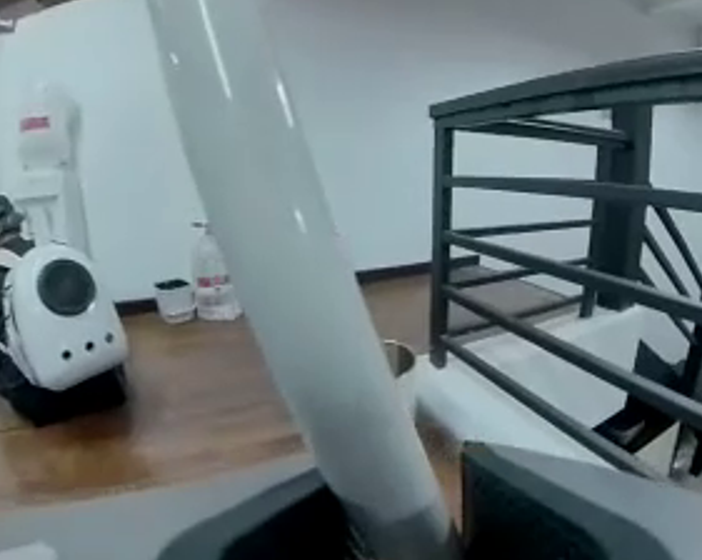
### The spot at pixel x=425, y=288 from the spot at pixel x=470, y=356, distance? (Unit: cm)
~135 cm

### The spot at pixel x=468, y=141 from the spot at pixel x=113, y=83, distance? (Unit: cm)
~227 cm

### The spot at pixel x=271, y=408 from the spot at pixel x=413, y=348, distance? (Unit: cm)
~67 cm

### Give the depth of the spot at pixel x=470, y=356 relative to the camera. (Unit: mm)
It's about 1086 mm away.

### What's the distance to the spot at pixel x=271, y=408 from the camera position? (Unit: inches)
Estimated at 50 in.

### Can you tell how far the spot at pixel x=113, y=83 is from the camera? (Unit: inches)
Looks like 71 in.

